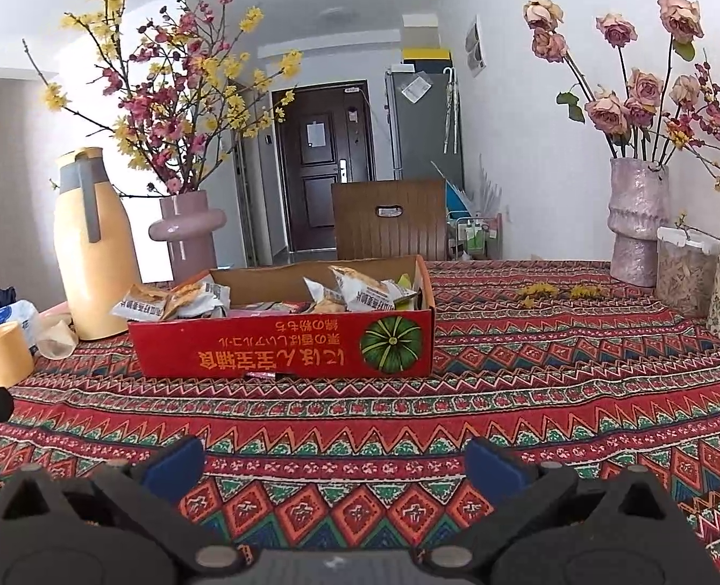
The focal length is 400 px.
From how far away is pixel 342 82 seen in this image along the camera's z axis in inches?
166.08

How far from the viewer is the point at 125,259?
0.56 m

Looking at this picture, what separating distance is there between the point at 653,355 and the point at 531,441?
0.798 feet

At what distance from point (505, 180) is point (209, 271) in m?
1.79

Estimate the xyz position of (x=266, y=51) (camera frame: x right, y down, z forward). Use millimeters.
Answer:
(-1004, -2817, 3931)

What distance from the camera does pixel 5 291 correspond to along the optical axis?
180.8cm

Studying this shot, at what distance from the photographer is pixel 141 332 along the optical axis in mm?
386

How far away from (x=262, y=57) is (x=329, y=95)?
942mm

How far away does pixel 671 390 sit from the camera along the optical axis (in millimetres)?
302

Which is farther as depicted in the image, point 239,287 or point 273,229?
point 273,229

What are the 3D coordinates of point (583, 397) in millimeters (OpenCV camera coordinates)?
(205, 89, 315)

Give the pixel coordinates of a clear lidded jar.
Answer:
(683, 273)

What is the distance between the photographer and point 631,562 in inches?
1.62

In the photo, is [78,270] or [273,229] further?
[273,229]

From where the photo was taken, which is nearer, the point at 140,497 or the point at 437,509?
the point at 140,497

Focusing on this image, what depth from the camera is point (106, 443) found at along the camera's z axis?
28.5 centimetres

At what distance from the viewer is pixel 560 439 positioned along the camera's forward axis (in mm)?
266

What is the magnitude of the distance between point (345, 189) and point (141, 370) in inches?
42.71
